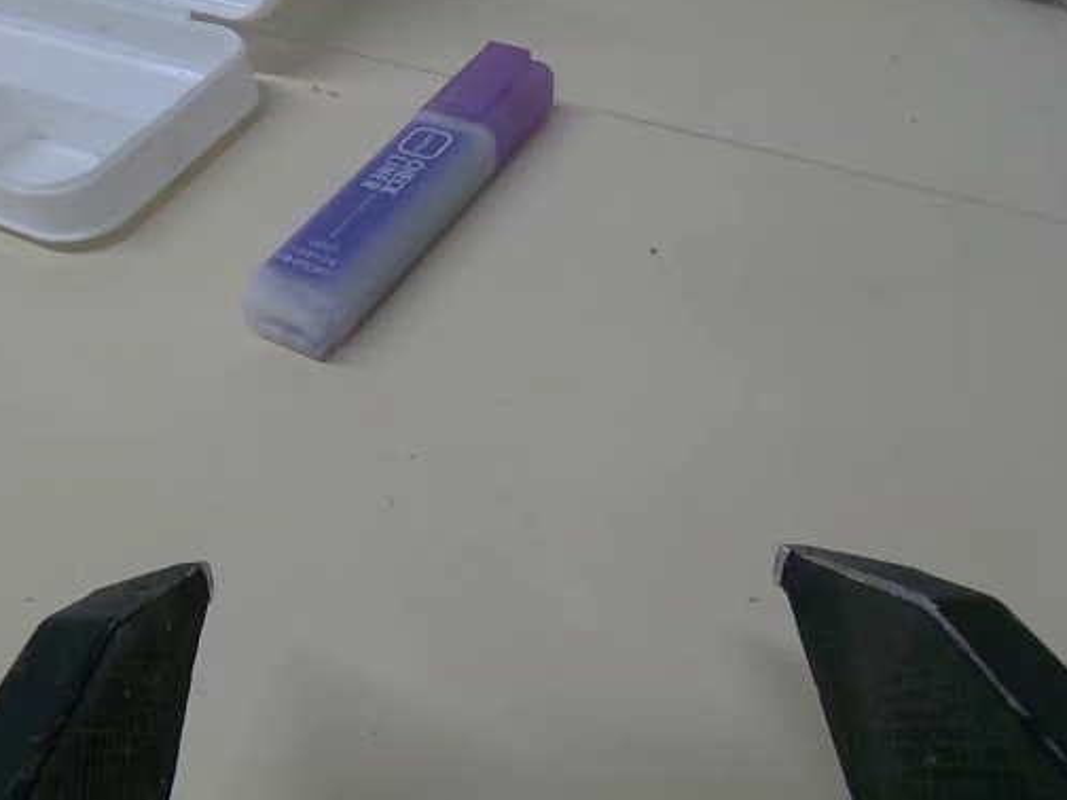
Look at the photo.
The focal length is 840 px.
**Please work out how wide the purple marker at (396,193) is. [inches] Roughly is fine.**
1 in

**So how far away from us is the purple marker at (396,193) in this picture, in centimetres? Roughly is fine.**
21 cm

